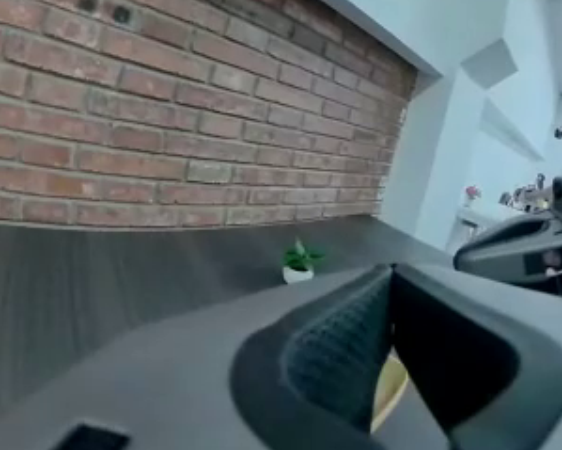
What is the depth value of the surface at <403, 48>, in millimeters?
743 mm
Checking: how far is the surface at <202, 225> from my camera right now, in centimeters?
79.0 cm
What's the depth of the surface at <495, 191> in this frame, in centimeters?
252.2 cm
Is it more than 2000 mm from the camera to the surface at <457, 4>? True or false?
false
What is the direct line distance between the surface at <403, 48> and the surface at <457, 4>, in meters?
0.395 m
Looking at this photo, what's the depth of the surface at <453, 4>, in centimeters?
72.3 cm
